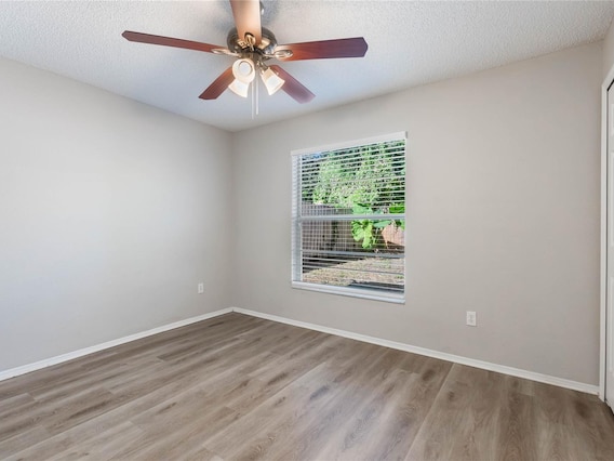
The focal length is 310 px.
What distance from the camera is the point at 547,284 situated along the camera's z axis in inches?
90.0

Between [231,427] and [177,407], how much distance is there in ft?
1.48

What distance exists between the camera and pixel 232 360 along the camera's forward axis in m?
2.69

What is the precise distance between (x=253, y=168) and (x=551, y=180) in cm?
314

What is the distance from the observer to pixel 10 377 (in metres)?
2.41

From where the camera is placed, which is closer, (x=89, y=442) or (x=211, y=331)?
(x=89, y=442)

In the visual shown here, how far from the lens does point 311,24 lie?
6.49ft

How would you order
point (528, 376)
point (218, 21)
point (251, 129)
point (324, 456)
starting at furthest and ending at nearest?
point (251, 129), point (528, 376), point (218, 21), point (324, 456)

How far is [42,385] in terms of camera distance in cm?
229

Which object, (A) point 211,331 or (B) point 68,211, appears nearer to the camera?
(B) point 68,211

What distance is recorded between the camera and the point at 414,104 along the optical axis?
286 centimetres

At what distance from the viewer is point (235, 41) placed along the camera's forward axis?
6.10ft

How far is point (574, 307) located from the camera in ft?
7.19

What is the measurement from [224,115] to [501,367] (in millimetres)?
3690

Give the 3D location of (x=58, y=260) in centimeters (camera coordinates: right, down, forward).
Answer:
(-213, 26, 268)

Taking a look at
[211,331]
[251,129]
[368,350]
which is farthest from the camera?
[251,129]

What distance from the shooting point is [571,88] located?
220 centimetres

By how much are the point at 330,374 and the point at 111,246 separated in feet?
7.86

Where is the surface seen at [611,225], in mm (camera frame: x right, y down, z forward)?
(1916, -30, 1920)

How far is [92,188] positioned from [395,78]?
2927 mm

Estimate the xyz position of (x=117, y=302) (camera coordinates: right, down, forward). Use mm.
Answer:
(-1887, 716, 3093)

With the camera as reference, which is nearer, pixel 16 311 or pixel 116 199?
pixel 16 311

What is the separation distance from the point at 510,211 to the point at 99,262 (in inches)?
143
